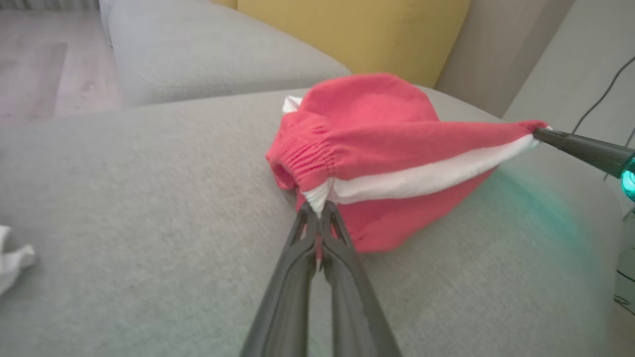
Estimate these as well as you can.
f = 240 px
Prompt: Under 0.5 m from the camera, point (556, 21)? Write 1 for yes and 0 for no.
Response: 0

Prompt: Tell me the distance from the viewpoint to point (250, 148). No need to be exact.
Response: 23 cm from the camera.

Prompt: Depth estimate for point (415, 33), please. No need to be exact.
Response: 64 cm from the camera.

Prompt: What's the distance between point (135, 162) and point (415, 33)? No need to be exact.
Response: Roughly 73 cm.

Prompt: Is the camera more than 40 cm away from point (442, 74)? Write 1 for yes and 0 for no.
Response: 1

